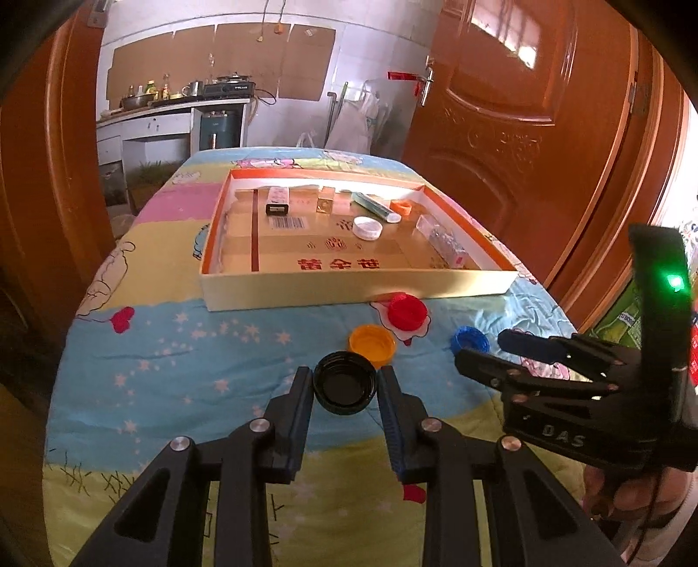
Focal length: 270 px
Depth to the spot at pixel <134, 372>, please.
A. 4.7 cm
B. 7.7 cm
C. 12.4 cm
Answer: C. 12.4 cm
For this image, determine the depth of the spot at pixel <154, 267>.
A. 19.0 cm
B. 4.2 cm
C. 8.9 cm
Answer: A. 19.0 cm
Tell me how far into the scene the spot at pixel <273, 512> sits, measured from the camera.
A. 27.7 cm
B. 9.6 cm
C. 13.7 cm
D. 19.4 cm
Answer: B. 9.6 cm
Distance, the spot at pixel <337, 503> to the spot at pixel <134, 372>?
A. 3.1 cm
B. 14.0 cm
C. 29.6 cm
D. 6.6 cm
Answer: B. 14.0 cm
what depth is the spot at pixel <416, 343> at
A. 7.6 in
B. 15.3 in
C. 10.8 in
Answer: A. 7.6 in
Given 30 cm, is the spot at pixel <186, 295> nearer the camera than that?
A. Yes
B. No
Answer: A. Yes
